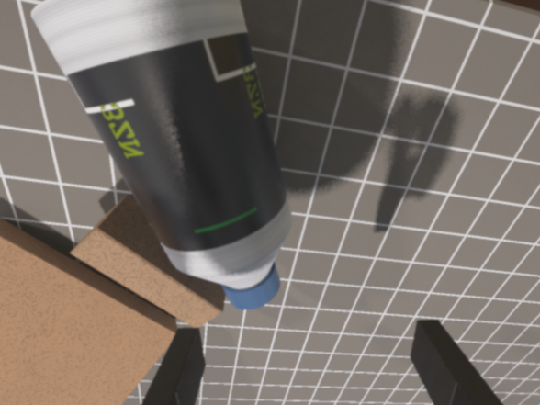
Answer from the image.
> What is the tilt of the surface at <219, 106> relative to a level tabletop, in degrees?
38
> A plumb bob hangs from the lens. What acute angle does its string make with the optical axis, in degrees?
30
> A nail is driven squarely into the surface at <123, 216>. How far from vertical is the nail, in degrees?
90
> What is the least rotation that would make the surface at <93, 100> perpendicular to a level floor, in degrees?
58
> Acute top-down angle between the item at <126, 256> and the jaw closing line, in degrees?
52
